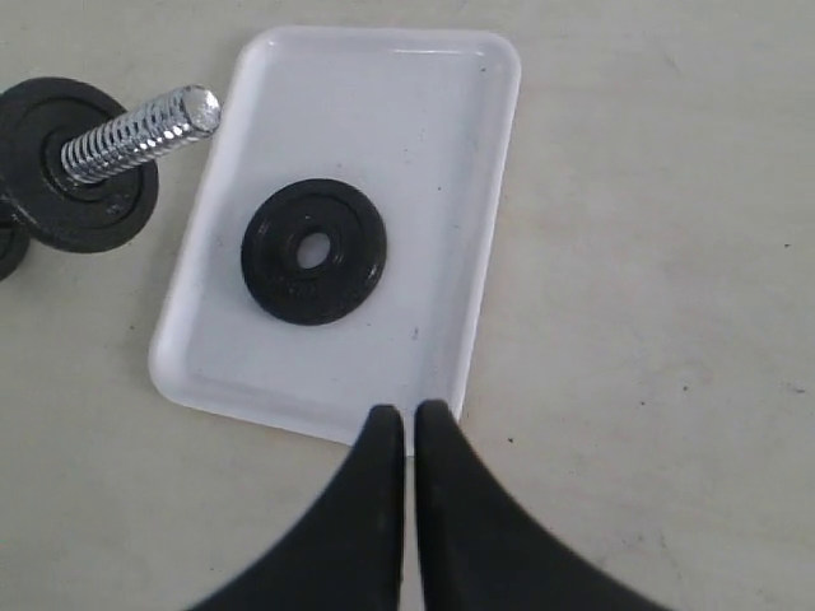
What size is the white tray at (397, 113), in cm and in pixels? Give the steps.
Actual span: about 26.6 cm
Edge pixels: (296, 431), (370, 30)
Span in the image = sqrt((370 - 296)^2 + (431 - 30)^2) = 408 px
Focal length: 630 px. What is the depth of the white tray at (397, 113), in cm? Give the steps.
Distance from the camera = focal length * actual span / span in the image = 630 * 26.6 / 408 = 41.1 cm
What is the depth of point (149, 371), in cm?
39.5
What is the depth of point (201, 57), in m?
0.462
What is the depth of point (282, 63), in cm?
44.2
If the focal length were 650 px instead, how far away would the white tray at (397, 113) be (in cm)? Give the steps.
Distance from the camera = focal length * actual span / span in the image = 650 * 26.6 / 408 = 42.4 cm
